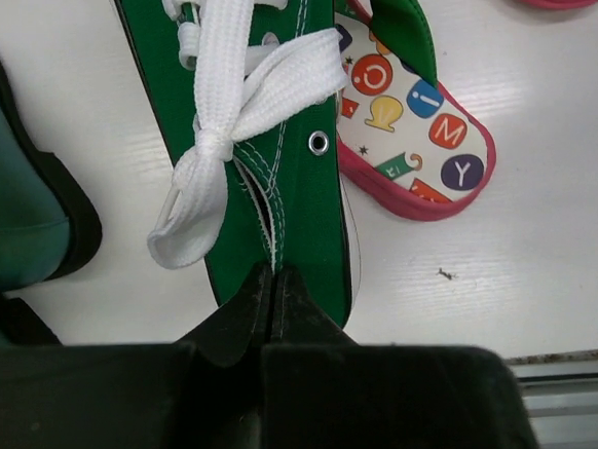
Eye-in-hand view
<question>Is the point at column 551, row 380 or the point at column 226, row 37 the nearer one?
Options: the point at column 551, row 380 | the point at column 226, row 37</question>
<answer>the point at column 226, row 37</answer>
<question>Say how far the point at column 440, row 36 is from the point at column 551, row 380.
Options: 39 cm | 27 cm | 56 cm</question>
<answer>27 cm</answer>
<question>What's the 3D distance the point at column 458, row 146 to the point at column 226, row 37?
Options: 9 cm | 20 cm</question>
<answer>20 cm</answer>
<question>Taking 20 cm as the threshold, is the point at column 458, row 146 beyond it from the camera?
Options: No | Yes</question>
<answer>Yes</answer>
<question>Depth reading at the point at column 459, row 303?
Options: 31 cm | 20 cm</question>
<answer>31 cm</answer>
